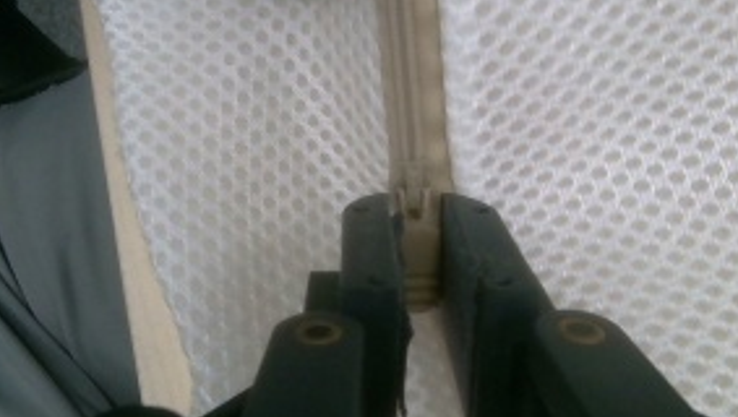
<question>nearer the camera? the point at x=551, y=324 or the point at x=384, y=160</question>
<answer>The point at x=551, y=324</answer>
<question>Estimate depth: the point at x=329, y=319. A rough figure will do. Write numbers in words.</question>
<answer>Sixty-nine millimetres</answer>
<question>Next: the point at x=345, y=246 or the point at x=82, y=139, which is closer to the camera?</question>
<answer>The point at x=345, y=246</answer>
<question>how far away is the point at x=431, y=6 from the camera in this shot
A rough figure will do. Write numbers in words.</question>
<answer>Ninety-nine millimetres</answer>
<question>The point at x=345, y=246 from the point at x=384, y=160, distance? A rough figure will do. Write numbers in words.</question>
<answer>Twenty-seven millimetres</answer>
